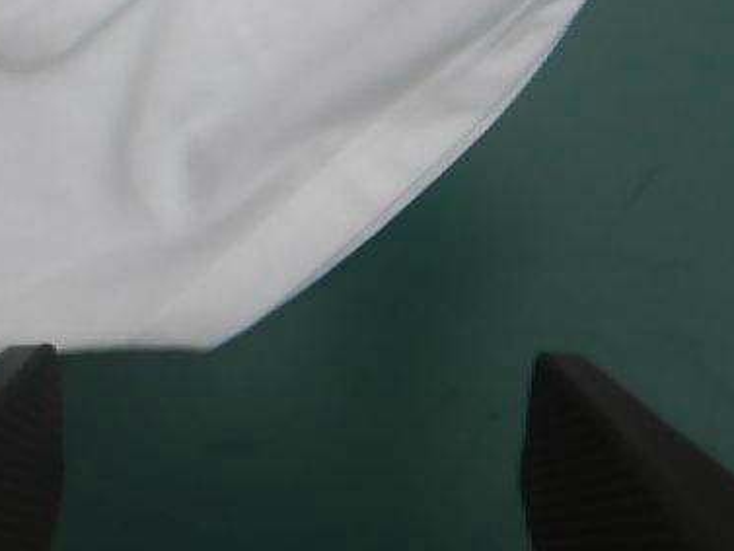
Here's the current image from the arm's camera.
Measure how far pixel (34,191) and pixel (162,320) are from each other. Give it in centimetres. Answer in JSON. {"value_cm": 5.3}
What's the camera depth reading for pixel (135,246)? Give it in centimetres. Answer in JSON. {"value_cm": 27.7}
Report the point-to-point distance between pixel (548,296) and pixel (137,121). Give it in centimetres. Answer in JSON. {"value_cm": 12.8}
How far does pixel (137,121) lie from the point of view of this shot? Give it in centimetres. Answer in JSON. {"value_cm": 27.3}
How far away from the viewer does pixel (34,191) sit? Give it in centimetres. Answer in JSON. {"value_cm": 27.4}
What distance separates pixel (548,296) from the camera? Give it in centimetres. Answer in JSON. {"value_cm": 28.1}
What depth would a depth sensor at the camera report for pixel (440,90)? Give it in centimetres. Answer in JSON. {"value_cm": 27.2}
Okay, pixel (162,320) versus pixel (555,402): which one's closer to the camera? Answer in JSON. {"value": "pixel (555,402)"}
